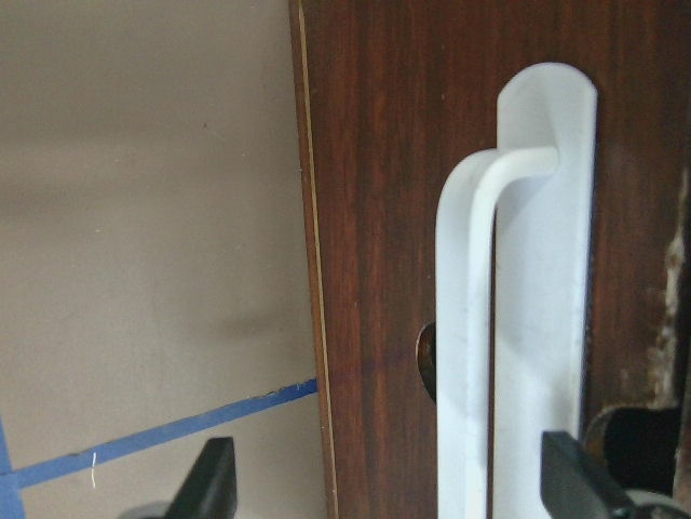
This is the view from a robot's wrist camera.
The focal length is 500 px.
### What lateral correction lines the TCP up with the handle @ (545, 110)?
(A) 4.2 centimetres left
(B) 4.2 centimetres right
B

